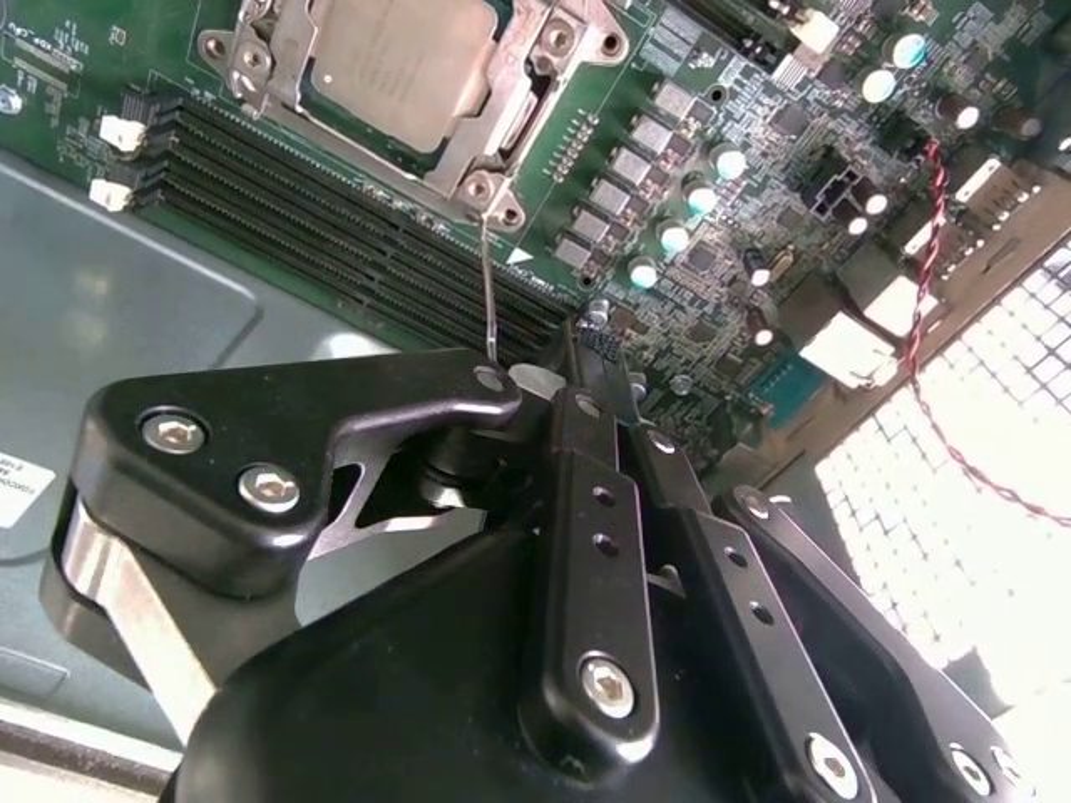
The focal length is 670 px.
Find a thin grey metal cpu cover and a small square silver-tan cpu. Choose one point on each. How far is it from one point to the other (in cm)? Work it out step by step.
Thin grey metal cpu cover: at (502, 97), depth ≈ 17.9 cm
Small square silver-tan cpu: at (404, 57), depth ≈ 17.4 cm
Gap across the image ≈ 2.7 cm
Depth gap = 17.9 - 17.4 = 0.5 cm
Distance = √(gap across the image² + depth gap²) = √(2.7² + 0.5²) = 2.7 cm
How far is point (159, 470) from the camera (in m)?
0.068
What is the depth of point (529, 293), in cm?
21.9
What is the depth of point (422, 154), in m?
0.193
